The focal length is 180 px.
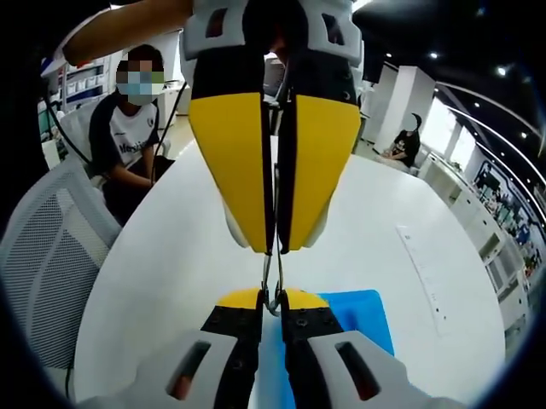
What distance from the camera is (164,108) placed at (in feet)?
7.720

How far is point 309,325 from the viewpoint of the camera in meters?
0.066

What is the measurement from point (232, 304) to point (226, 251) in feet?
0.577

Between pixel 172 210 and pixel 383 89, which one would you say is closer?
pixel 172 210

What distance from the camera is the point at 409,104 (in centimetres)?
256.3

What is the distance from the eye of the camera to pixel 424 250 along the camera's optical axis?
330 millimetres

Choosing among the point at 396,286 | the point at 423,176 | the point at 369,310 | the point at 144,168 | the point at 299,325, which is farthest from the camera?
the point at 423,176

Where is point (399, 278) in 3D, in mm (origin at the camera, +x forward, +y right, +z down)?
(261, 233, 131)

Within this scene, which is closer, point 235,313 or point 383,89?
point 235,313

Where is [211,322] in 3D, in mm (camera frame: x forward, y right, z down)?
(65, -28, 51)

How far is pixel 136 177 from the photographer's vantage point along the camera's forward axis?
606 mm

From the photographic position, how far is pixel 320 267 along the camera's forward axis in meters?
0.261

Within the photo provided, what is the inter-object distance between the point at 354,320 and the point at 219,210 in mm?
280

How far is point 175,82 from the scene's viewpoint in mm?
2959

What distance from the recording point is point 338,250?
29.2 cm

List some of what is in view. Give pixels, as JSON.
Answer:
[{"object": "tweezers", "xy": [267, 271]}]

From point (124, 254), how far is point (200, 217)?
0.149 meters

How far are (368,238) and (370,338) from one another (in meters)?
0.216
